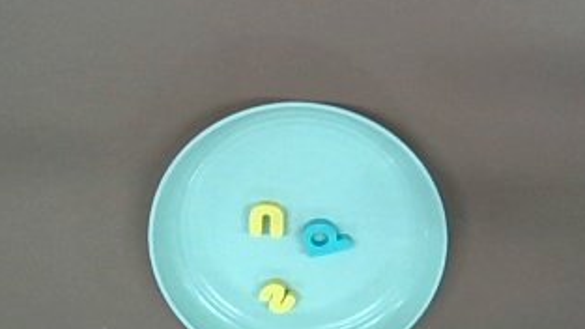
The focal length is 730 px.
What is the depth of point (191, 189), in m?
0.486
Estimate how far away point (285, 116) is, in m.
0.472
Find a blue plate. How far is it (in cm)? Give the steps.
Position in the image: (357, 260)
Endpoints: (150, 238), (445, 238)
Size in pixels = 445 − 150 = 295 px
Physical size ≈ 19.6 cm
Depth = focal length × physical size ÷ size in pixels = 730 × 19.6 ÷ 295 = 48.5 cm
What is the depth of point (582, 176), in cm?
49.2
